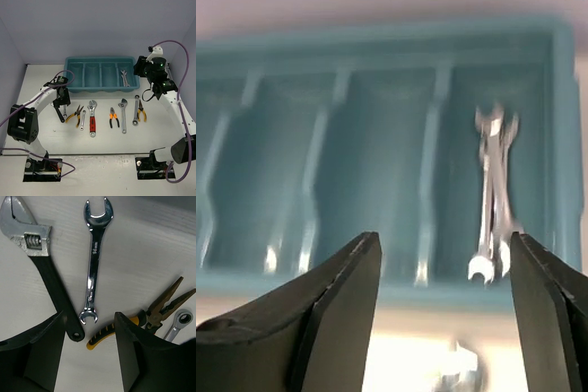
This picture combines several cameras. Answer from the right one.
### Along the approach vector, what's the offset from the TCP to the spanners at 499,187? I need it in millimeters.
211mm

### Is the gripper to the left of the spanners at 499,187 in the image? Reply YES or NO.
YES

